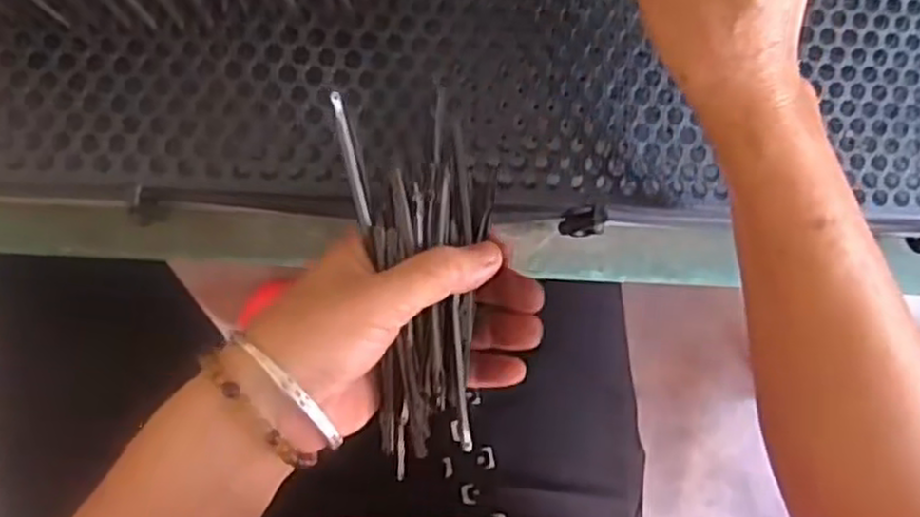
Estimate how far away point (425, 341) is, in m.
0.299
